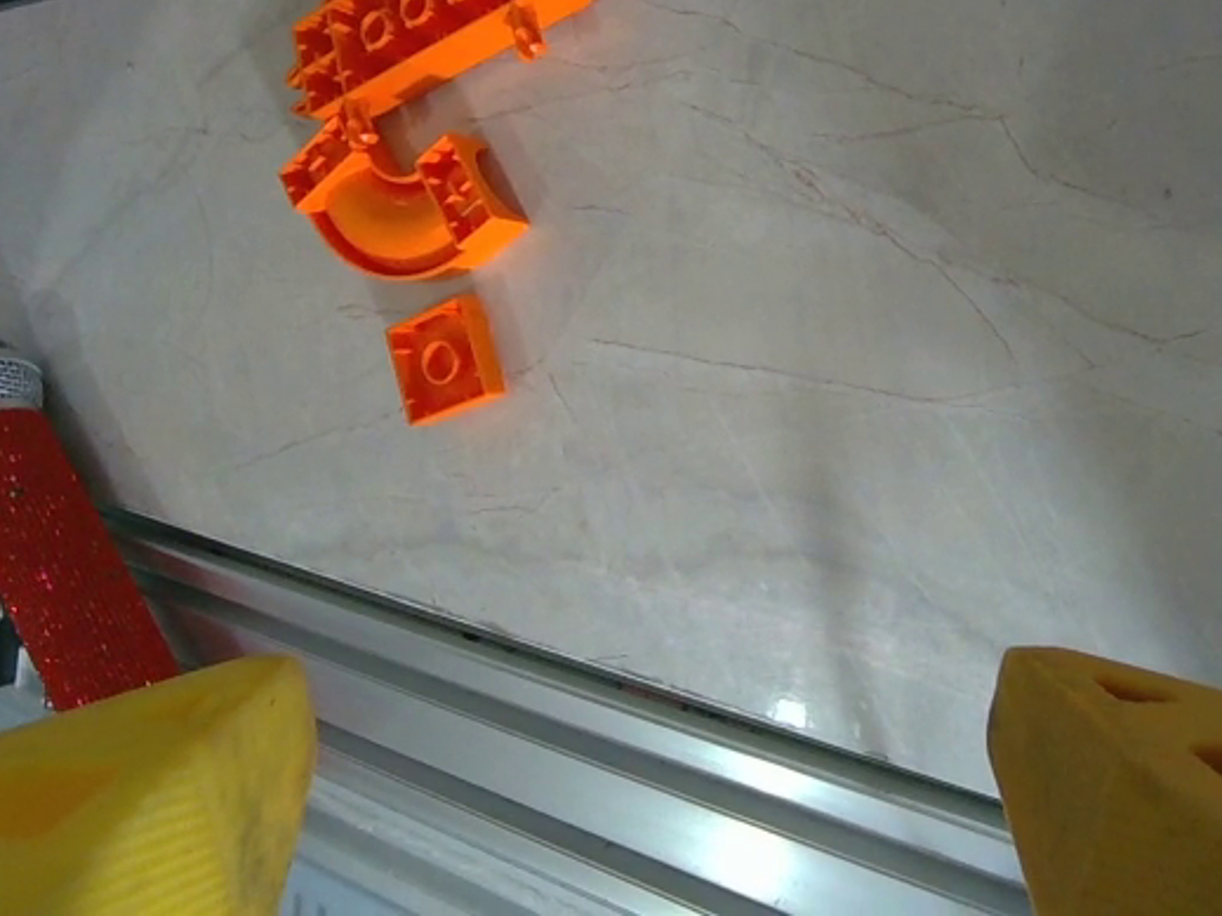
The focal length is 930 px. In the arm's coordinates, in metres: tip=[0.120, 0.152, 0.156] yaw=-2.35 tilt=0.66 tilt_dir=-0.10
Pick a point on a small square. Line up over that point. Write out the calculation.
Small square: at (448, 373)
Going straight down, the gripper lands at: (914, 513)
Offset right in the image ~ -0.134 m
Offset up in the image ~ 0.036 m
Image right, in the arm's axes = (cos(yaw), sin(yaw)) = (cos(-2.35), sin(-2.35)) = (-0.703, -0.711)
Image up, in the arm's axes = (-sin(yaw), cos(yaw)) = (0.711, -0.703)
Move = offset right * image right + offset up * image up = -0.134 * (-0.703, -0.711) + 0.036 * (0.711, -0.703) = (0.120, 0.070) m
Goal = tip + move = (0.120, 0.152) + (0.120, 0.070) = (0.240, 0.222) m
Length of the move = sqrt(0.120**2 + 0.070**2) = 0.139 m
Lined up already (within 0.02 m)? 0.139 >= 0.02, so no
